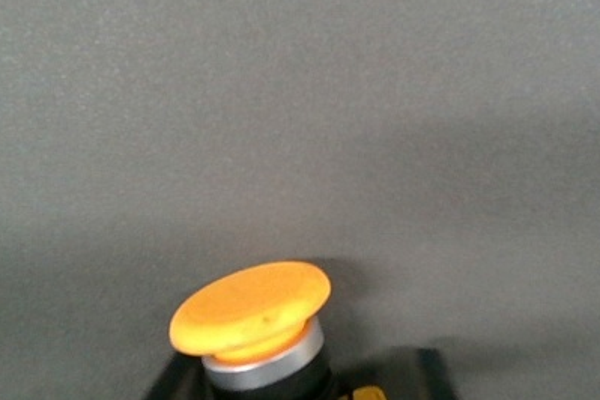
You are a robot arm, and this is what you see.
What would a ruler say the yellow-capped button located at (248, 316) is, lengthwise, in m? 0.040
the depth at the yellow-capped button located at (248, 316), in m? 0.137
